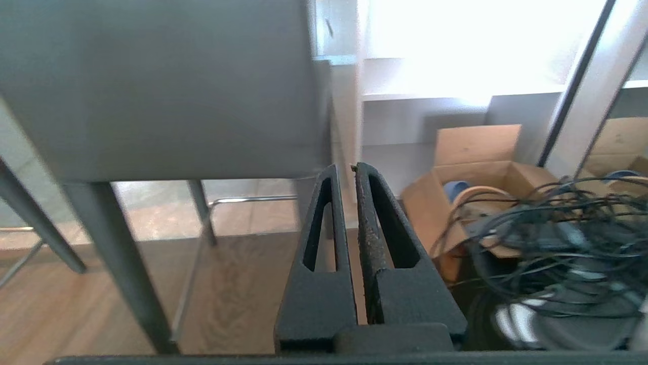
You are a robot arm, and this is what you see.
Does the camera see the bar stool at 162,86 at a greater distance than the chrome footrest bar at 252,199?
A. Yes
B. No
B.
